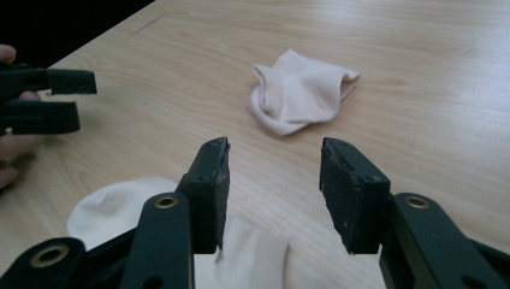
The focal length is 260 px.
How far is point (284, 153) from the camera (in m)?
0.208
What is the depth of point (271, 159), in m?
0.207
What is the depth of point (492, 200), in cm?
15.5
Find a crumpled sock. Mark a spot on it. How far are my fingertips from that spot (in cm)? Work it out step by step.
Where the fingertips would meet: pixel (275, 159), depth: about 11.2 cm
Crumpled sock: pixel (297, 95), depth: about 22.4 cm
Forward = object depth - fingertip depth = 22.4 - 11.2 = 11.2 cm
Right of the fingertips: about 2.8 cm
Down from the fingertips: about -4.8 cm
Total distance = sqrt(forward^2 + right^2 + down^2) = sqrt(11.2^2 + 2.8^2 + (-4.8)^2) = 12.5 cm
